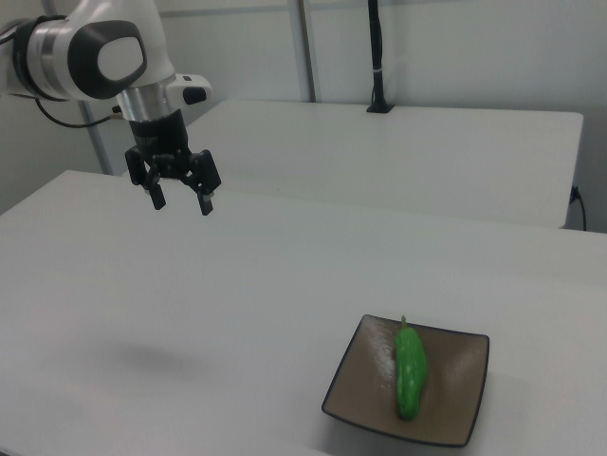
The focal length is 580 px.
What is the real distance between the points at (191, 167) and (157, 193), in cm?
8.5
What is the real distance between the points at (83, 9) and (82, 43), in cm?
6.0
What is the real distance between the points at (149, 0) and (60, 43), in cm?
13.9
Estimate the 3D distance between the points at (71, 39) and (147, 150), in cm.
20.1
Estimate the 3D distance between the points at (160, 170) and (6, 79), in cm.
24.4
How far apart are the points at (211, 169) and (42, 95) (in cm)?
24.6
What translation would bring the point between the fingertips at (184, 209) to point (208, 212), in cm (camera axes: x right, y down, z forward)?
4.2, 0.5, -2.4
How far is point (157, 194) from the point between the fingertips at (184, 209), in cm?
5.0
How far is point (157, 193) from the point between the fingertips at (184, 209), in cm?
5.1
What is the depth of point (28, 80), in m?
0.71
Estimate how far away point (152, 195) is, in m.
0.92
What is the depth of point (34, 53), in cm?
68.6
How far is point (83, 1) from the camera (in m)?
0.70
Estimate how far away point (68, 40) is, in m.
0.66
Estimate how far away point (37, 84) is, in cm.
70.7
